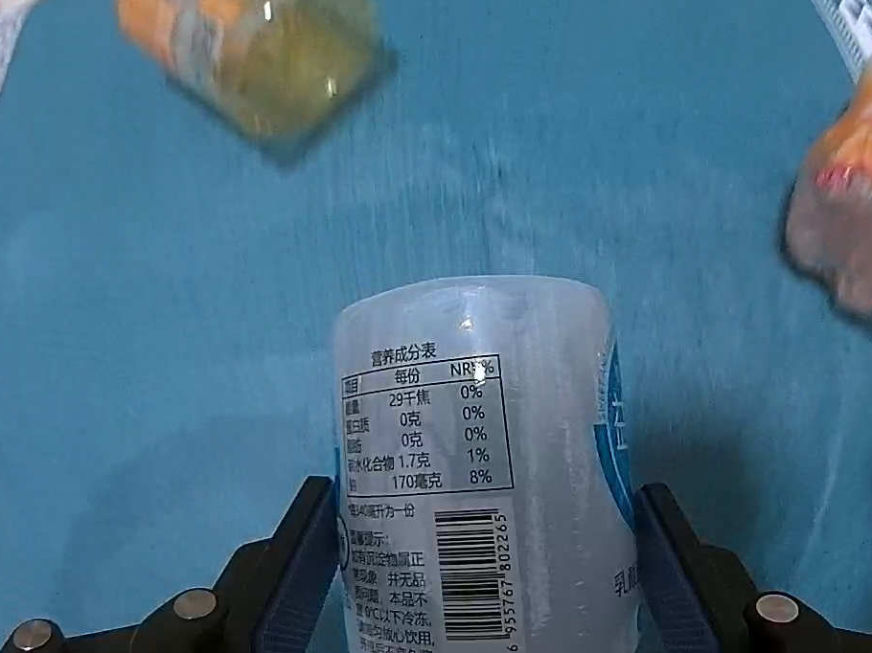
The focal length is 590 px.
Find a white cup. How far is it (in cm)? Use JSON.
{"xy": [480, 493], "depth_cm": 8.3}
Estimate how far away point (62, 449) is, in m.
0.159
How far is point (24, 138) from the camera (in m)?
0.186
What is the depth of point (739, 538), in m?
0.157
